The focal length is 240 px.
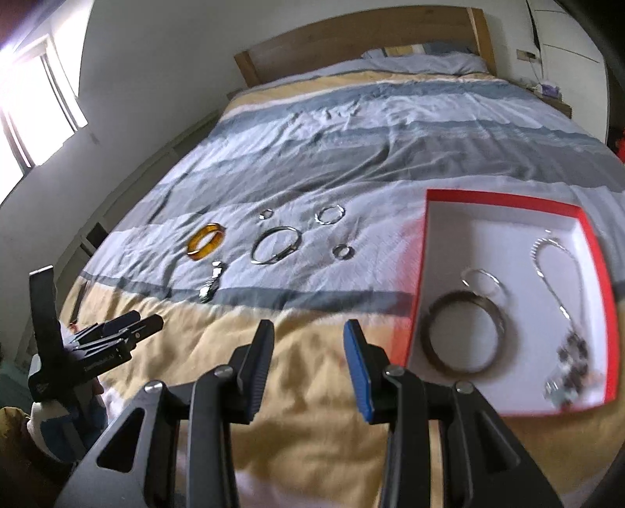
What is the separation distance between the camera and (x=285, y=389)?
178 millimetres

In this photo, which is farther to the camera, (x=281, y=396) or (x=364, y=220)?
(x=364, y=220)

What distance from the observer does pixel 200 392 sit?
62 millimetres

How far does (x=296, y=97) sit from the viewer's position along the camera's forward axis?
3.460 feet

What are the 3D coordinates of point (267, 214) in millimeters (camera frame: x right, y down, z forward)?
(-64, -75, 360)

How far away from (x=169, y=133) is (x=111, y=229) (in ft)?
2.77

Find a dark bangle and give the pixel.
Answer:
[465,332]

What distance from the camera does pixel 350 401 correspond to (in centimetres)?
15.8

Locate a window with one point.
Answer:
(31, 105)

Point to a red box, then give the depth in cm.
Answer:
(511, 297), 15.8 cm

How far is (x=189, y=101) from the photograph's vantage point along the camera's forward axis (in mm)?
1483

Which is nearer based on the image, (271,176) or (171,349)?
(171,349)

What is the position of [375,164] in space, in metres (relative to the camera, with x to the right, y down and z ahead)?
(0.109, -0.161, 0.360)

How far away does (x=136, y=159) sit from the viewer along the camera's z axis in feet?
3.92

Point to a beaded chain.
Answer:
(566, 312)

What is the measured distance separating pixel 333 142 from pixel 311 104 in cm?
56.5

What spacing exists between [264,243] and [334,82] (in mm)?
1176

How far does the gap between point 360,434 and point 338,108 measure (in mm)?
861

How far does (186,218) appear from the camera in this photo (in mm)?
465

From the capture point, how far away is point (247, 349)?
9.1 centimetres

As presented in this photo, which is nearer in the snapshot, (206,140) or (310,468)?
(310,468)
